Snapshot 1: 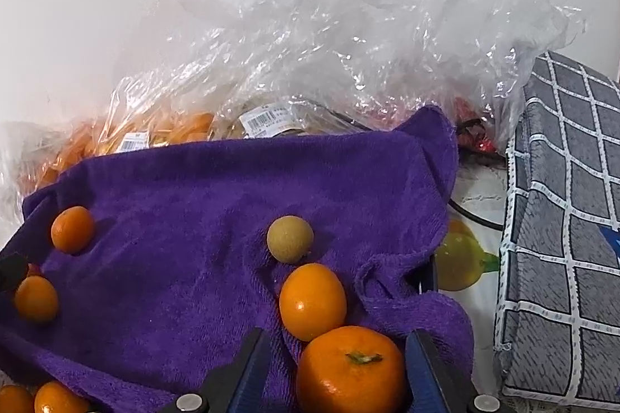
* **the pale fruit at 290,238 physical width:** 26 mm
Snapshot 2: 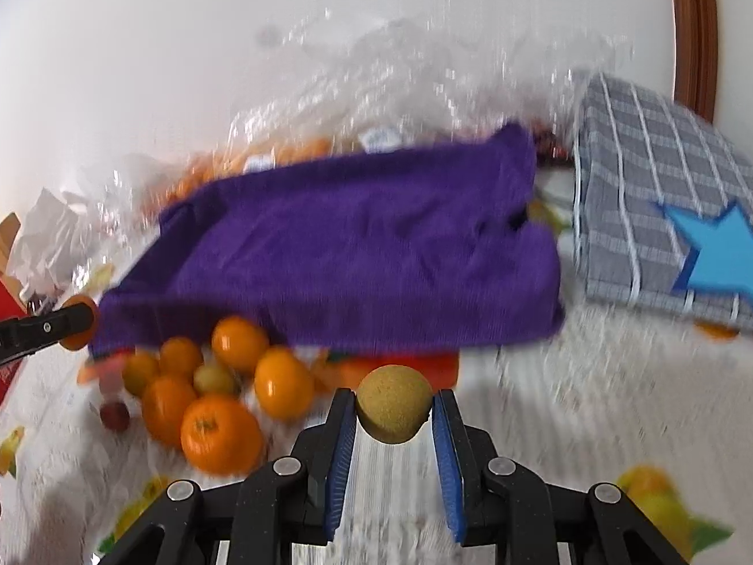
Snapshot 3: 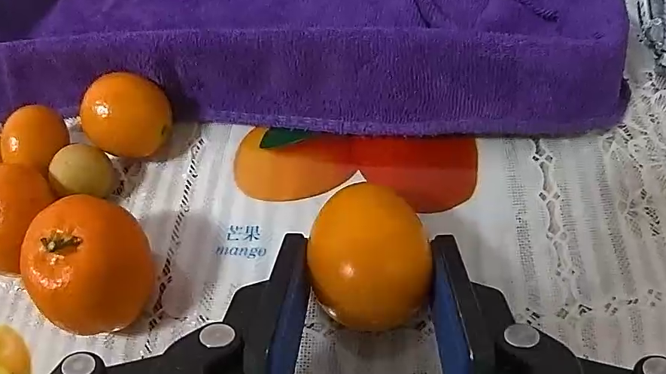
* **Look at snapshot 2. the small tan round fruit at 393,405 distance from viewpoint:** 111 mm
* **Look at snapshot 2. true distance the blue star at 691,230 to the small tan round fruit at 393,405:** 262 mm
